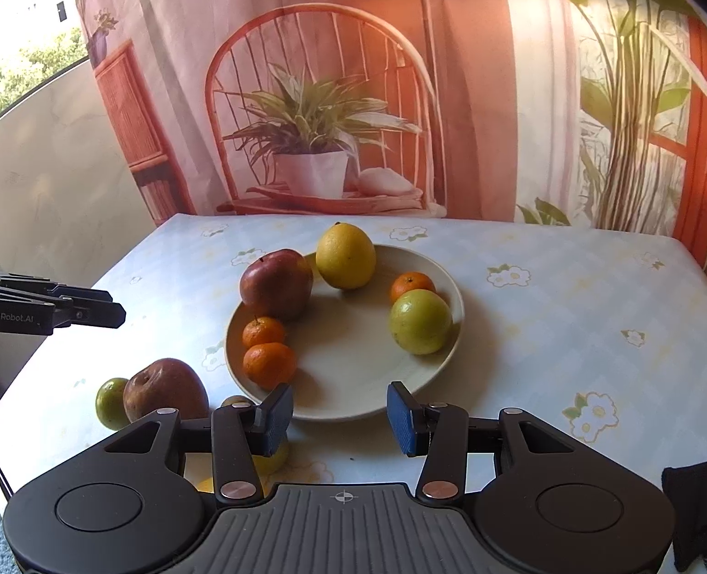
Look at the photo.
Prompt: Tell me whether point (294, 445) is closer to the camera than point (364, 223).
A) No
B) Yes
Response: B)

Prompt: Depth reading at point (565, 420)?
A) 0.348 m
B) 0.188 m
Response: B)

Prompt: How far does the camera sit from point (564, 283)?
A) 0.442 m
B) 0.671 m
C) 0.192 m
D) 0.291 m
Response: D)

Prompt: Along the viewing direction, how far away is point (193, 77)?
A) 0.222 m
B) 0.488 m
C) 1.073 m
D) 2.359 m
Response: B)

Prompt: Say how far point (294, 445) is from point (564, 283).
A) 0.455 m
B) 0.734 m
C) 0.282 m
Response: C)

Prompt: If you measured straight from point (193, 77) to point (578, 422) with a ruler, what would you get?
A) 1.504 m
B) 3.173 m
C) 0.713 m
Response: C)

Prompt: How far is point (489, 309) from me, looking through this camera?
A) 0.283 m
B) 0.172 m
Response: A)

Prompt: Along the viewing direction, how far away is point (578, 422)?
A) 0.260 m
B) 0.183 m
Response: B)

